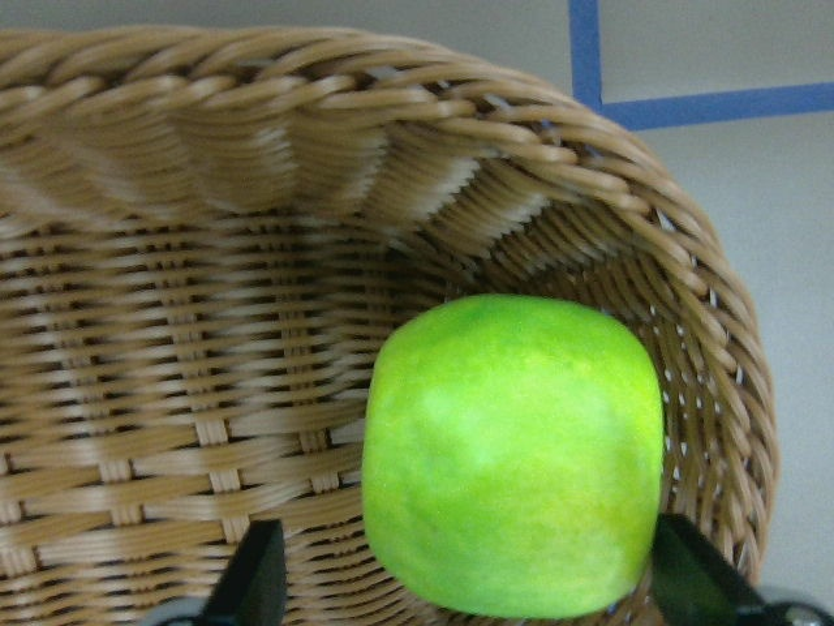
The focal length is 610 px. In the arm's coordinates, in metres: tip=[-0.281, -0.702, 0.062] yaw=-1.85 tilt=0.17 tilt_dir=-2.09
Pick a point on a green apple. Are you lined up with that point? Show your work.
Green apple: at (514, 455)
Going straight down, the gripper lands at: (464, 531)
Gap right in the image: about 0.007 m
Gap up in the image: about 0.028 m
Image right, in the arm's axes = (cos(yaw), sin(yaw)) = (cos(-1.85), sin(-1.85)) = (-0.276, -0.961)
Image up, in the arm's axes = (-sin(yaw), cos(yaw)) = (0.961, -0.276)
Move = gap right * image right + gap up * image up = 0.007 * (-0.276, -0.961) + 0.028 * (0.961, -0.276) = (0.025, -0.014) m
New position = tip + move = (-0.281, -0.702) + (0.025, -0.014) = (-0.256, -0.716) m
Distance to move = sqrt(0.025^2 + (-0.014)^2) = 0.029 m
Lined up (within 0.02 m)? 0.029 >= 0.02, so no
